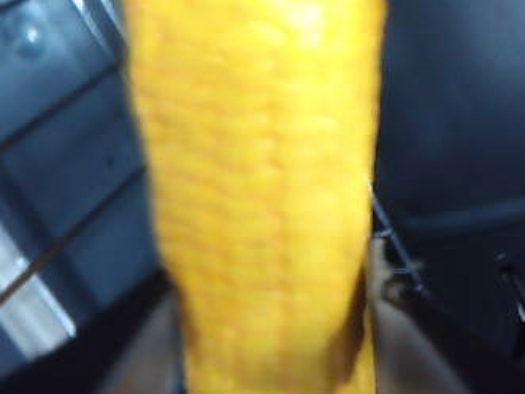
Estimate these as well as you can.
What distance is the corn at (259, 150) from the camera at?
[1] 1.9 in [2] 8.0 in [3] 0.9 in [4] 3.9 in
[4]
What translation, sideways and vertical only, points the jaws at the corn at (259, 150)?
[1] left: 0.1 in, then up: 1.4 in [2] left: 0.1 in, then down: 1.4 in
[1]
